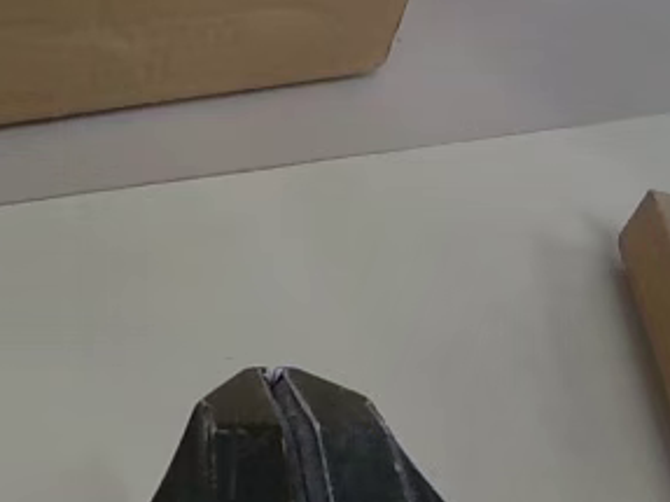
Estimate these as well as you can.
The estimated depth of point 54,38 from the camera is 23 cm.
In camera coordinates, point 517,281 has a depth of 25 cm.
Of point 346,54 and point 645,353, the camera is farther from point 346,54.
Point 87,227 appears at a camera distance of 22 cm.
The distance from the camera to point 335,12 is 29 cm.
The range from the camera to point 138,3 is 24 cm.
